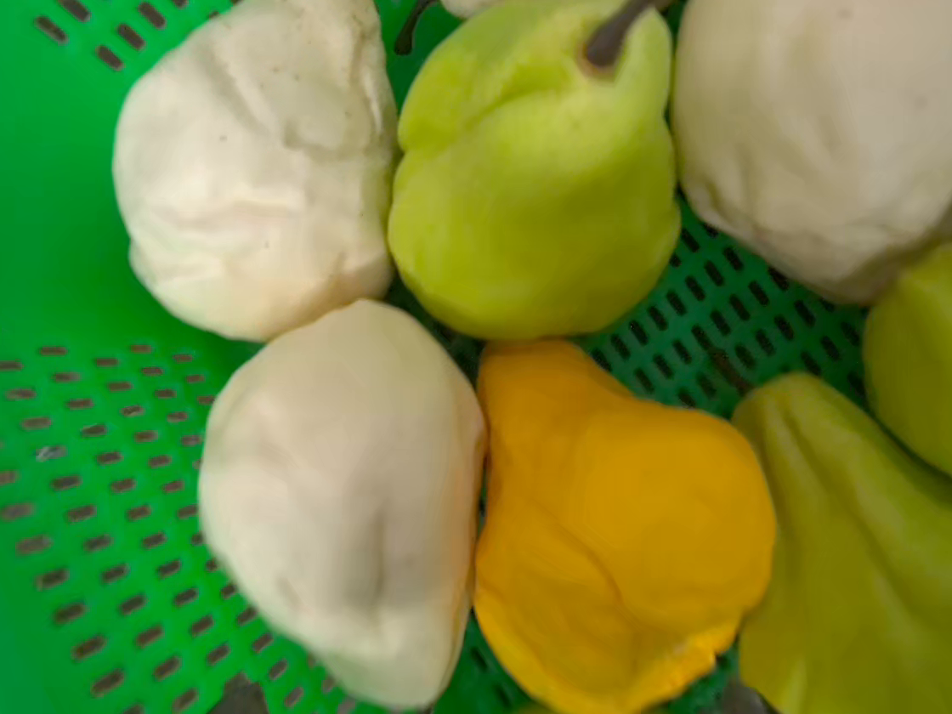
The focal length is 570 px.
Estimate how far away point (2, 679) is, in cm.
9.8
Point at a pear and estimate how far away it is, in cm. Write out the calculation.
Location: (535, 216)
Edges: (403, 111), (671, 143)
Apparent size = √((671 - 403)² + (143 - 111)²) = 270 px
True size ≈ 5.9 cm
Depth = focal length × true size / apparent size = 570 × 5.9 / 270 = 12.5 cm
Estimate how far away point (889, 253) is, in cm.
12.0
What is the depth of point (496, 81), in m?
0.11
